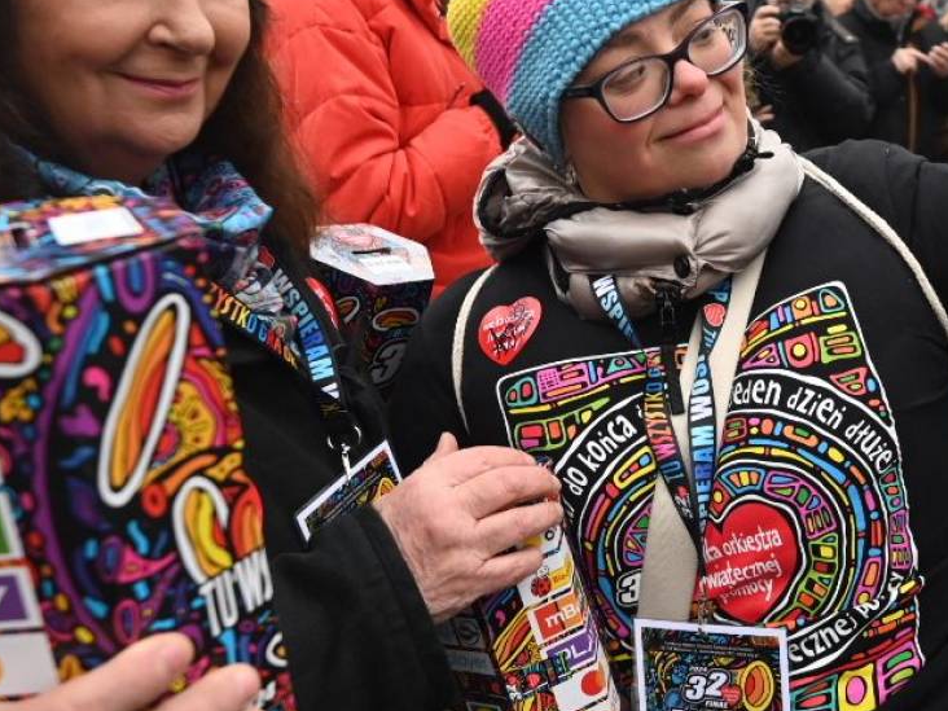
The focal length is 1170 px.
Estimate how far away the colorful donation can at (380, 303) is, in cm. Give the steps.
Endpoints: (373, 225), (373, 383)
Actual span ≈ 24.4 cm
Apparent span = 383 - 225 = 158 px
Distance from the camera = focal length × actual span / apparent span = 1170 × 24.4 / 158 = 180.7 cm
